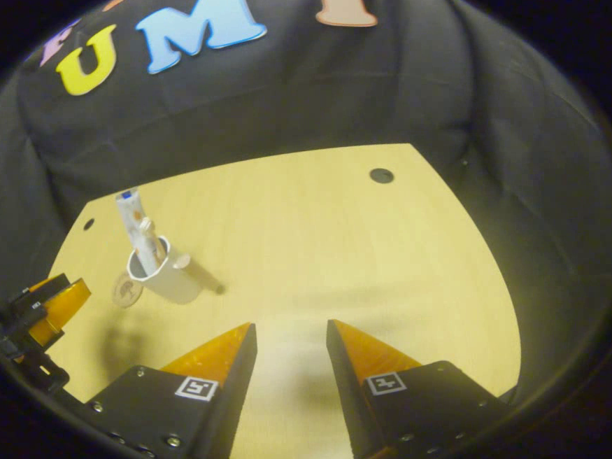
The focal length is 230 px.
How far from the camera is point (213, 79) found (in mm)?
435

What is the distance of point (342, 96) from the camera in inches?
20.40

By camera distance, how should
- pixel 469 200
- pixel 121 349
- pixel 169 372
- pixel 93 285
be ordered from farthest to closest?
pixel 469 200
pixel 93 285
pixel 121 349
pixel 169 372

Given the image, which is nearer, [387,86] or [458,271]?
[458,271]

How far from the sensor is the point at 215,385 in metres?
0.063

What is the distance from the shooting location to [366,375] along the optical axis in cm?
7.9

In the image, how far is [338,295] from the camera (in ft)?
1.047

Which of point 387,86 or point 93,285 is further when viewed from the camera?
point 387,86

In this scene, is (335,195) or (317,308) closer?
(317,308)

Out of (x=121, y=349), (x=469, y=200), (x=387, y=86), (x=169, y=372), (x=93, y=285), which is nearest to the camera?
(x=169, y=372)

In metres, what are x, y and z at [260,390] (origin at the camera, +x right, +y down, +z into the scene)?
(-0.051, 0.231, 0.220)

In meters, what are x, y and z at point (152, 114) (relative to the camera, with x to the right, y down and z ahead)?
(-0.429, -0.398, 0.482)

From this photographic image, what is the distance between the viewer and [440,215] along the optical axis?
39.3 centimetres

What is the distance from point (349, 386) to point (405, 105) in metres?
0.713

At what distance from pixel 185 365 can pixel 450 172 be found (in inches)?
33.76

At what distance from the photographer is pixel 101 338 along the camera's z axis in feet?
0.840

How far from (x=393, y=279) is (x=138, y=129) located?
31.55 inches

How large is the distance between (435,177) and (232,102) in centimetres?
54.4

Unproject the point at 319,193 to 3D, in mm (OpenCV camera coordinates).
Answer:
(31, -87, 482)

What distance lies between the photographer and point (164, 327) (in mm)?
284

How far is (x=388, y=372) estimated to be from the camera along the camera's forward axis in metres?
0.079

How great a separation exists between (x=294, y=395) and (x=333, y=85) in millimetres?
718

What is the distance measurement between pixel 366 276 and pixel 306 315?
0.363 feet
